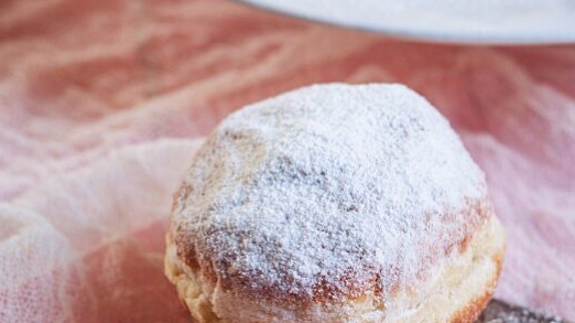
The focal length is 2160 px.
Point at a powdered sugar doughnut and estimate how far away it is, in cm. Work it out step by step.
Location: (333, 235)
Edges: (169, 247), (498, 221)
Span in the image = √((498 − 169)² + (247 − 221)²) = 330 px
Real span ≈ 8.3 cm
Depth = focal length × real span ÷ span in the image = 2160 × 8.3 ÷ 330 = 54.3 cm
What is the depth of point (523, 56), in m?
0.68
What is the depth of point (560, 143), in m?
0.64
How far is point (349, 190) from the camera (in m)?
0.54
